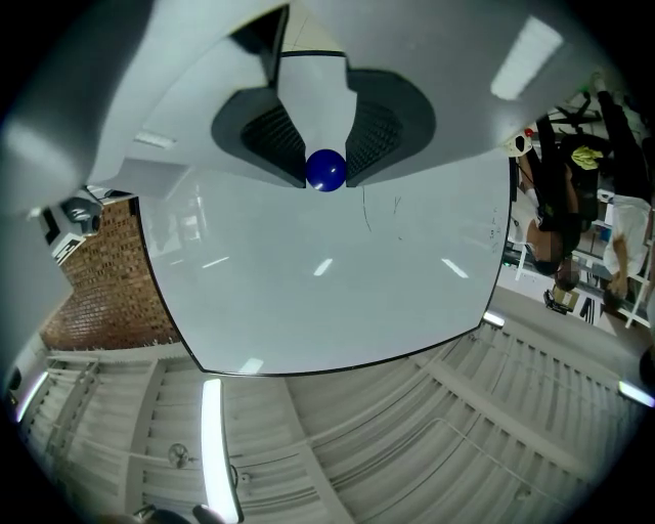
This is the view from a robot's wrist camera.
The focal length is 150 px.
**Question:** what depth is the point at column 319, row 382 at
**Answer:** approx. 143 centimetres

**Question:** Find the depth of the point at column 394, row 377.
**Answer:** approx. 138 centimetres

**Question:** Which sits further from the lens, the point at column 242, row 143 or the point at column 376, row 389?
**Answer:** the point at column 376, row 389

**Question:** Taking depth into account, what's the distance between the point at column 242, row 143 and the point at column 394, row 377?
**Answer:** approx. 203 centimetres

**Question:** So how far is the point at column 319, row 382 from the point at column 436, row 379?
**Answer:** approx. 127 centimetres

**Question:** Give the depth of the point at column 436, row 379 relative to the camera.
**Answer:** approx. 121 centimetres

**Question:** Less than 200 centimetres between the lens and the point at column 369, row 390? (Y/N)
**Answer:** Y

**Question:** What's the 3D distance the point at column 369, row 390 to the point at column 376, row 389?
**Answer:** approx. 7 centimetres

